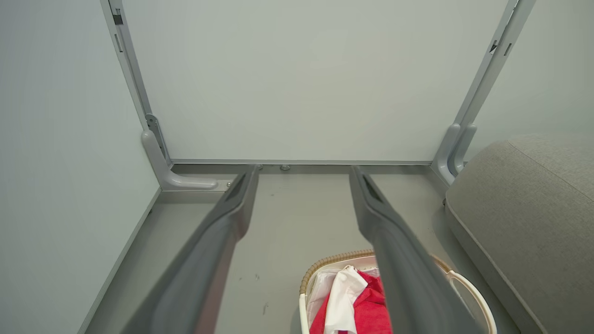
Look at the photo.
Depth-wise, of pixel (430,125) and pixel (91,233), the nearer is pixel (91,233).
The distance between the camera and pixel (56,132) comes out to 31.1 centimeters.
In this image, the depth of pixel (267,33) is roughly 54.9 centimeters.
